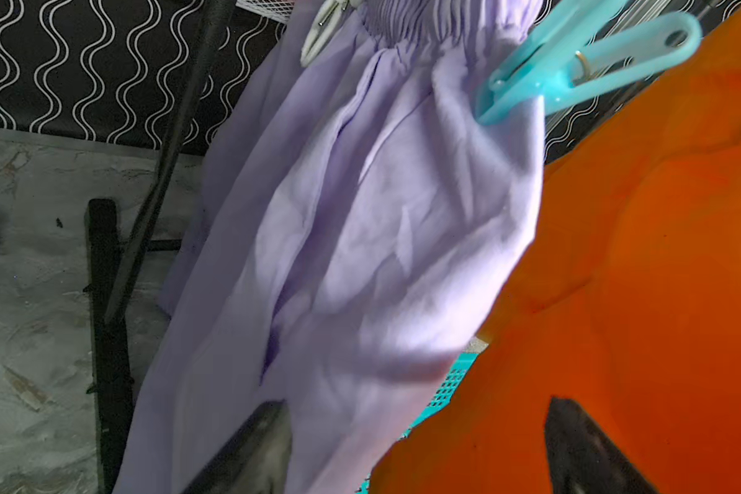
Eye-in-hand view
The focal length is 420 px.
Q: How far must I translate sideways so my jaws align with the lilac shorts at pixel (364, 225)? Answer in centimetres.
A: 2.2 to the left
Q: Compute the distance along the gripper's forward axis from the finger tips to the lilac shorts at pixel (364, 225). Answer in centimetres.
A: 6.9
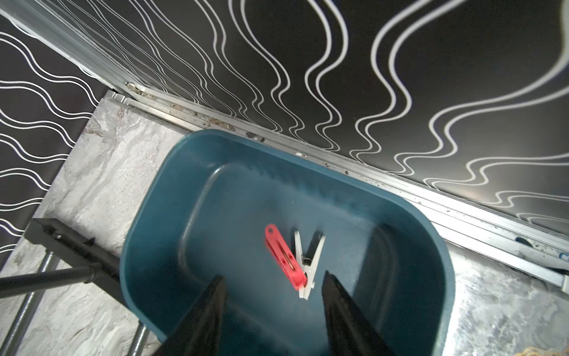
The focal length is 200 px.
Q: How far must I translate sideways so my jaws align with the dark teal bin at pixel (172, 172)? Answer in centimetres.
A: 11.0 to the left
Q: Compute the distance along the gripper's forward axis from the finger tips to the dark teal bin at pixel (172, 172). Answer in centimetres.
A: 12.3
